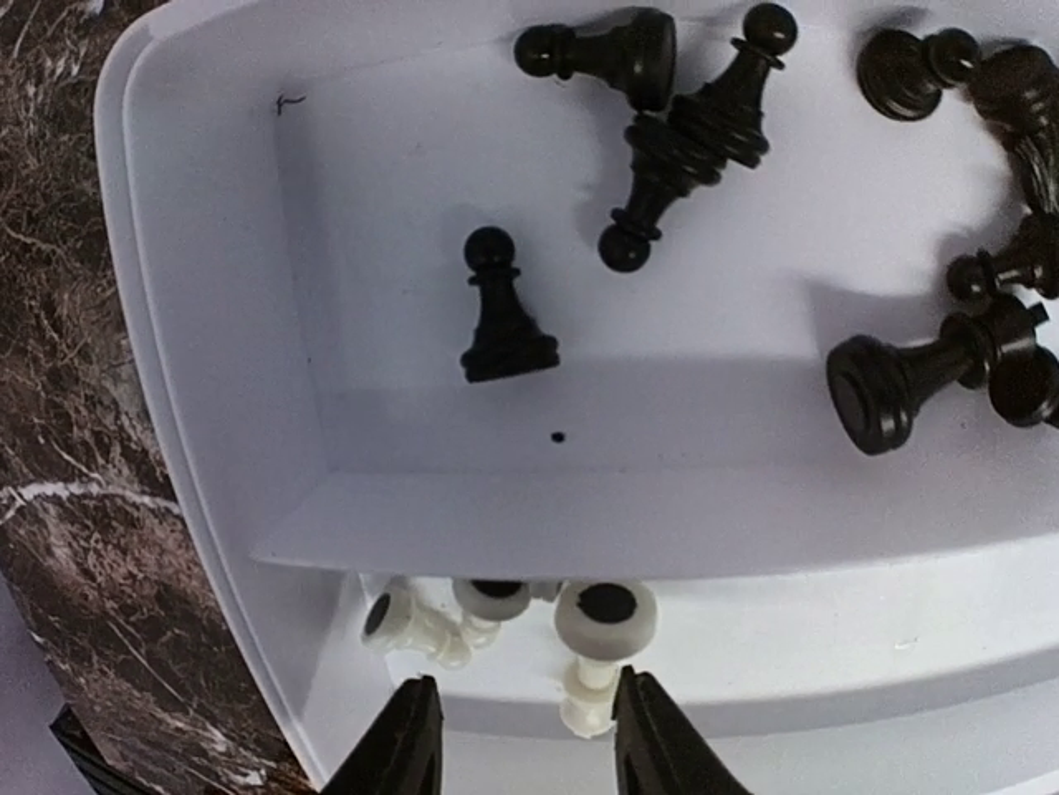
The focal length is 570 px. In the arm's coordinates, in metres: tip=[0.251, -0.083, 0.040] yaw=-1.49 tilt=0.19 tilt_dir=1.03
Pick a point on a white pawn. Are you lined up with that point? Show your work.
White pawn: at (399, 621)
Spot straight below the gripper: (545, 616)
Error right in the image: about -0.029 m
Error up in the image: about 0.001 m
Image right, in the arm's axes = (cos(yaw), sin(yaw)) = (cos(-1.49), sin(-1.49)) = (0.081, -0.997)
Image up, in the arm's axes = (-sin(yaw), cos(yaw)) = (0.997, 0.081)
Move = error right * image right + error up * image up = -0.029 * (0.081, -0.997) + 0.001 * (0.997, 0.081) = (-0.001, 0.029) m
Goal = tip + move = (0.251, -0.083) + (-0.001, 0.029) = (0.250, -0.054) m
Length of the move = sqrt((-0.001)^2 + 0.029^2) = 0.029 m
Lined up (within 0.02 m)? 0.029 >= 0.02, so no
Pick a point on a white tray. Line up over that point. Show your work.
White tray: at (300, 298)
Spot straight below the gripper: (545, 616)
Error right in the image: about -0.046 m
Error up in the image: about 0.067 m
Image right, in the arm's axes = (cos(yaw), sin(yaw)) = (cos(-1.49), sin(-1.49)) = (0.081, -0.997)
Image up, in the arm's axes = (-sin(yaw), cos(yaw)) = (0.997, 0.081)
Move = error right * image right + error up * image up = -0.046 * (0.081, -0.997) + 0.067 * (0.997, 0.081) = (0.063, 0.051) m
Goal = tip + move = (0.251, -0.083) + (0.063, 0.051) = (0.314, -0.032) m
Length of the move = sqrt(0.063^2 + 0.051^2) = 0.081 m
Already lined up (within 0.02 m)? 0.081 >= 0.02, so no
